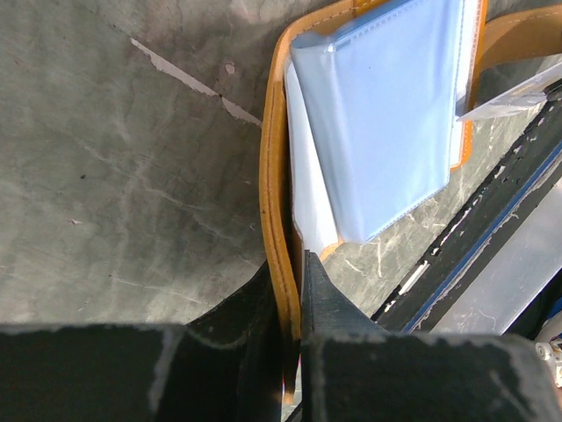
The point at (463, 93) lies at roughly 5.9 in from the camera.
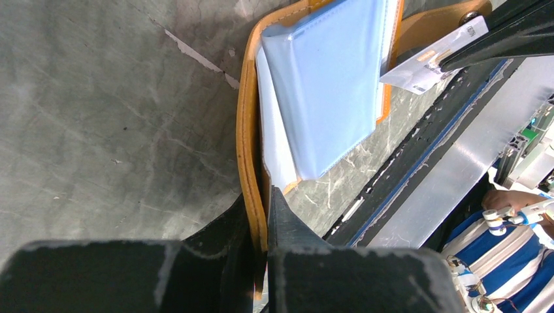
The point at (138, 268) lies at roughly 1.3 in from the camera.
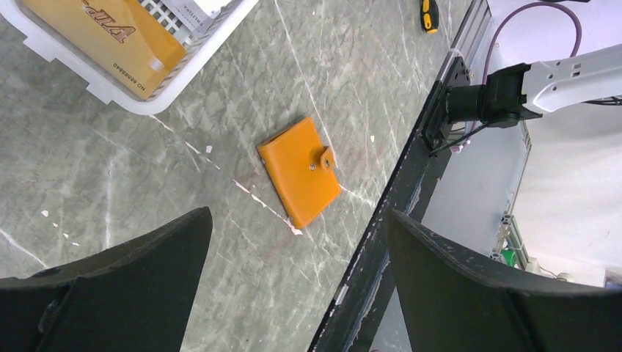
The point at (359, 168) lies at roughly 17.3 in from the camera.
